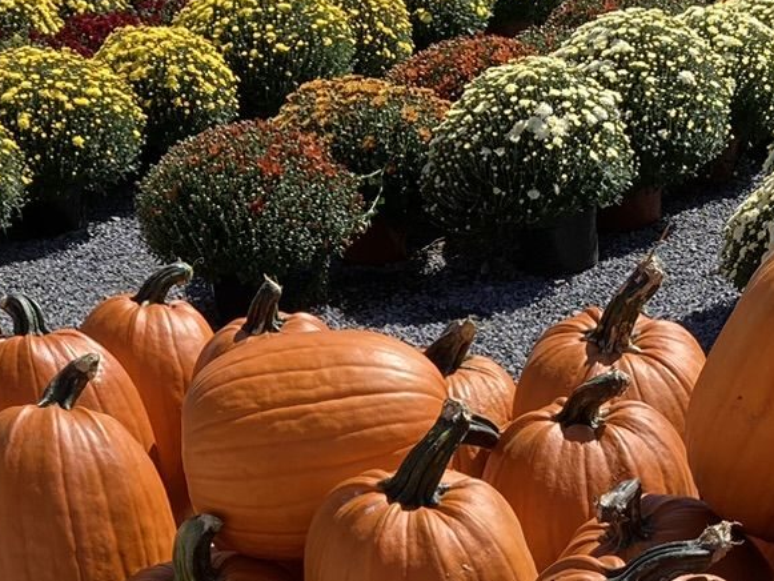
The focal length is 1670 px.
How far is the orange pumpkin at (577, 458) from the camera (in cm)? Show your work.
Opposite edges: (510, 504), (674, 423)
Real size ~ 29.0 cm
Size in the image = sqrt((674 - 510)**2 + (504 - 423)**2) = 183 px
Distance from the camera = focal length * real size / size in the image = 1670 * 29.0 / 183 = 264.6 cm
